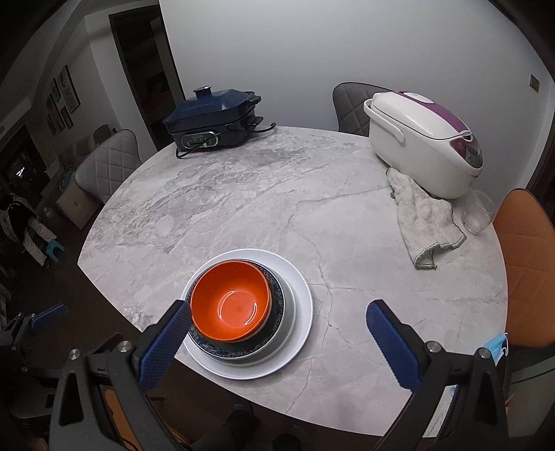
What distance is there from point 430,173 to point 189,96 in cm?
149.6

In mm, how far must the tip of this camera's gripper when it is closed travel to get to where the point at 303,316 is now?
189

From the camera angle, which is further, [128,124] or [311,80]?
[128,124]

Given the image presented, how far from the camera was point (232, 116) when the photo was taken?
57.2 centimetres

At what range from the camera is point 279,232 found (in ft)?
1.39

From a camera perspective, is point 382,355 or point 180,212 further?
point 180,212

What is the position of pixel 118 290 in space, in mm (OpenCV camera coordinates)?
(-373, 116, 385)

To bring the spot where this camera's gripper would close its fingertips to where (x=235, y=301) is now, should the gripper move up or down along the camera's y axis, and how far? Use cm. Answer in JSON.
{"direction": "down", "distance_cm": 5.1}

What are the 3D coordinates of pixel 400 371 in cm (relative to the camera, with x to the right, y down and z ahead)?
(5.3, 5.7, 6.8)

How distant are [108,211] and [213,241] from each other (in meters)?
0.51

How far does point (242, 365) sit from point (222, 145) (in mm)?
655

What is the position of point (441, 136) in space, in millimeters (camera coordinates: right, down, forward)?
(334, -212, 300)

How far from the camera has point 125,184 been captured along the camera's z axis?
0.67m

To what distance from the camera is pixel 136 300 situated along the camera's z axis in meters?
0.36

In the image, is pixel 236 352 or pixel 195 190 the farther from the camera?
pixel 195 190

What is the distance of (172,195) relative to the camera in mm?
556

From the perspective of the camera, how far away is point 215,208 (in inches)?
19.39

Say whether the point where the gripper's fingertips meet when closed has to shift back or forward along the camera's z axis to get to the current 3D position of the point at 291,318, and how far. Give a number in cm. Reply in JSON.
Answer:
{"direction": "forward", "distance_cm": 15.9}

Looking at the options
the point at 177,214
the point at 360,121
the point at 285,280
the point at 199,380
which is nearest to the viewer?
the point at 285,280

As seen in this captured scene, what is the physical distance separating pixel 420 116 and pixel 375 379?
0.51m

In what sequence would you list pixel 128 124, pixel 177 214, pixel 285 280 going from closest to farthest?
pixel 285 280
pixel 177 214
pixel 128 124

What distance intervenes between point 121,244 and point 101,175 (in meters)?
0.80

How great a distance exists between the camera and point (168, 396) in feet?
2.86

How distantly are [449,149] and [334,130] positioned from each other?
0.81m

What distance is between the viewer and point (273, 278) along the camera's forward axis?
29.5 centimetres

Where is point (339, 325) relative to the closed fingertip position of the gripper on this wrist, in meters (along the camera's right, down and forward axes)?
(0.094, 0.095, 0.172)

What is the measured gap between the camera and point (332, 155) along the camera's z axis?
576mm
